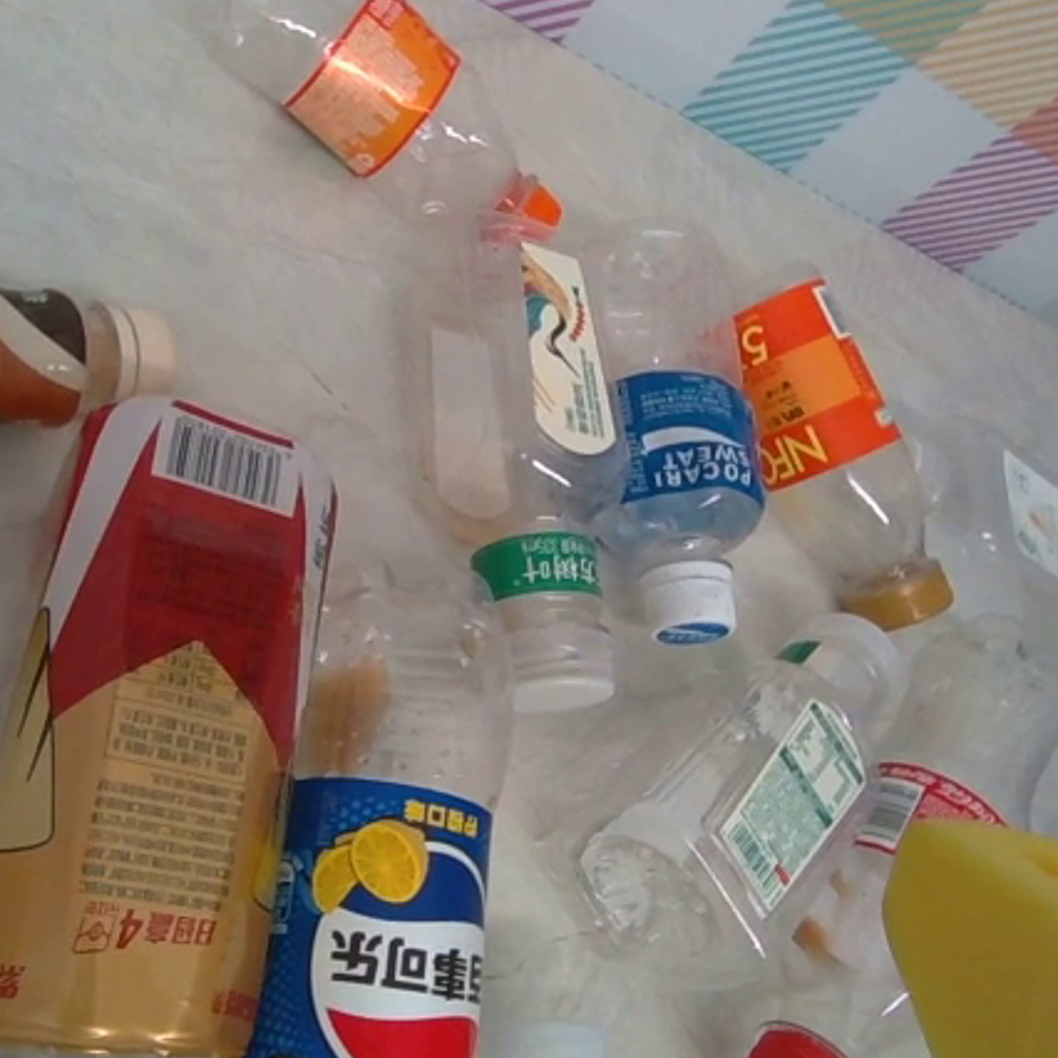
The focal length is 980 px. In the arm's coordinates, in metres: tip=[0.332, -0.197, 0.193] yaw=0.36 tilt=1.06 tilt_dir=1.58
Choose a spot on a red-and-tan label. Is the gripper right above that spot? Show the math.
Red-and-tan label: pixel (810, 386)
Where the gripper would land: (76, 956)
Offset right in the picture ≈ 0.266 m
Offset up in the picture ≈ 0.221 m
Picture right, in the arm's axes = (cos(yaw), sin(yaw)) = (cos(0.36), sin(0.36)) = (0.936, 0.352)
Picture up, in the arm's axes = (-sin(yaw), cos(yaw)) = (-0.352, 0.936)
Move = offset right · picture right + offset up · picture up = 0.266 · (0.936, 0.352) + 0.221 · (-0.352, 0.936) = (0.171, 0.300) m
New position = tip + move = (0.332, -0.197) + (0.171, 0.300) = (0.503, 0.103) m
Length of the move = √(0.171² + 0.300²) = 0.345 m
Lined up (within 0.02 m)? 0.345 ≥ 0.02, so no
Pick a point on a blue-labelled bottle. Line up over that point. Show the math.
Blue-labelled bottle: pixel (689, 505)
Where the gripper would land: (76, 956)
Offset right in the picture ≈ 0.188 m
Offset up in the picture ≈ 0.147 m
Picture right, in the arm's axes = (cos(yaw), sin(yaw)) = (cos(0.36), sin(0.36)) = (0.936, 0.352)
Picture up, in the arm's axes = (-sin(yaw), cos(yaw)) = (-0.352, 0.936)
Move = offset right · picture right + offset up · picture up = 0.188 · (0.936, 0.352) + 0.147 · (-0.352, 0.936) = (0.124, 0.204) m
New position = tip + move = (0.332, -0.197) + (0.124, 0.204) = (0.456, 0.007) m
Length of the move = √(0.124² + 0.204²) = 0.239 m
Lined up already (within 0.02 m)? 0.239 ≥ 0.02, so no
